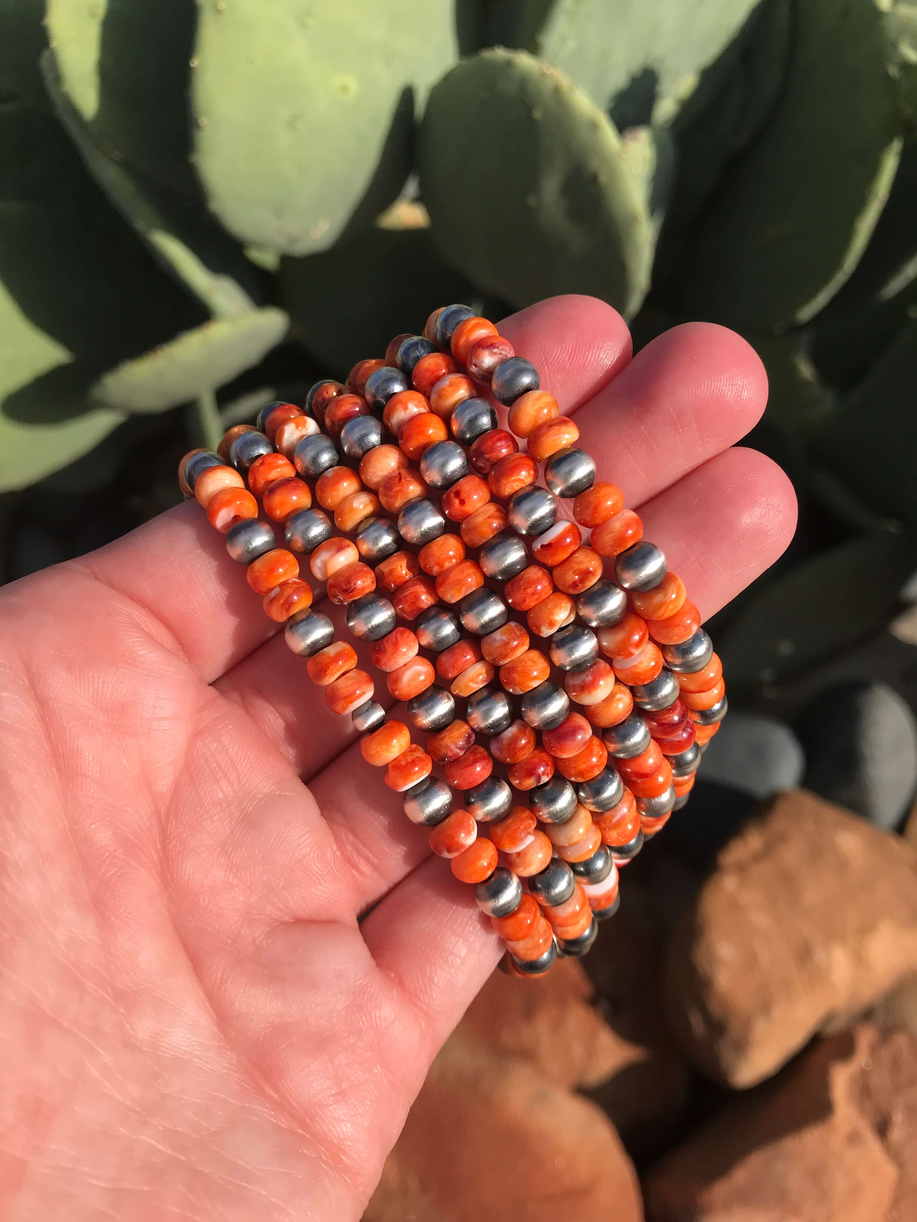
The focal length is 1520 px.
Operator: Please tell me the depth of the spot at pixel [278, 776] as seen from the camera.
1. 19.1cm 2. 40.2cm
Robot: 1
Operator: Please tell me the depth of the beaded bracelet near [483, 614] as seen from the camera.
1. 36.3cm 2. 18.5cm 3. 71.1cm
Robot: 2
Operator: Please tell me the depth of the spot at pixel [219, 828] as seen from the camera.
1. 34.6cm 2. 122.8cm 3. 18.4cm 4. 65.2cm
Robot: 3
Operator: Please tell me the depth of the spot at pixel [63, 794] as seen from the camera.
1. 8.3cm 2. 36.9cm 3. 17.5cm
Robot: 3
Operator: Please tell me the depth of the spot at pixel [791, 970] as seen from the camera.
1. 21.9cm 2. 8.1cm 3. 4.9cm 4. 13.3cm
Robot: 1
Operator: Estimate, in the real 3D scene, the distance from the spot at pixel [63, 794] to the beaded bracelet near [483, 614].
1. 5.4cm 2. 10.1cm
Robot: 1
